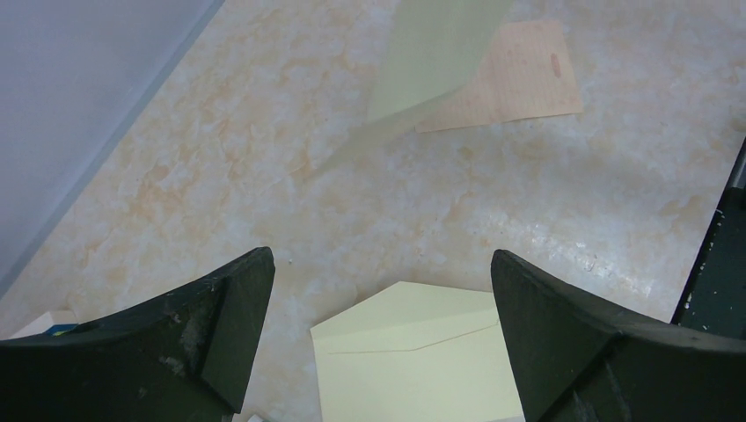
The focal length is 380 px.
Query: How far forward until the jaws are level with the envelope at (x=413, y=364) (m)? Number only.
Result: 0.058
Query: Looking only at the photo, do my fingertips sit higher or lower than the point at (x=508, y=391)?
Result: higher
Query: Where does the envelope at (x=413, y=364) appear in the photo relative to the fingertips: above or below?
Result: below
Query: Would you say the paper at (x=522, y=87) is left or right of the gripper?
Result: right
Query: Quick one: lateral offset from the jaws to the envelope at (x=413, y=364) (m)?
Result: 0.037 right
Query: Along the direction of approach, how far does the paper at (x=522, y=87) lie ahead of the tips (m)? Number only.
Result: 0.351
